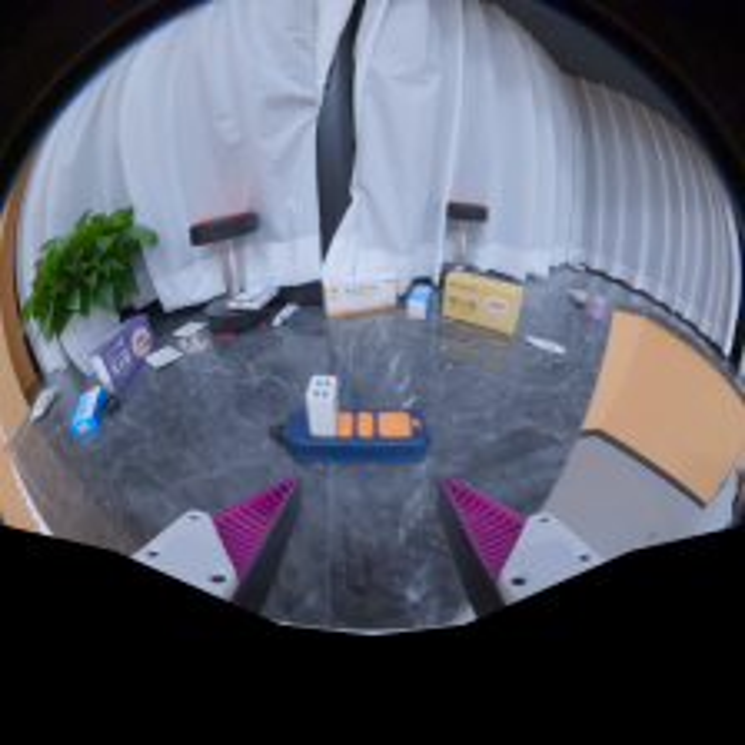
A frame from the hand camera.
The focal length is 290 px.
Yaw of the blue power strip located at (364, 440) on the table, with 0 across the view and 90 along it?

Around 1 degree.

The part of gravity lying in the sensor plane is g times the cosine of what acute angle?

Around 35 degrees.

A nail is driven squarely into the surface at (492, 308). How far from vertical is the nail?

Around 88 degrees.

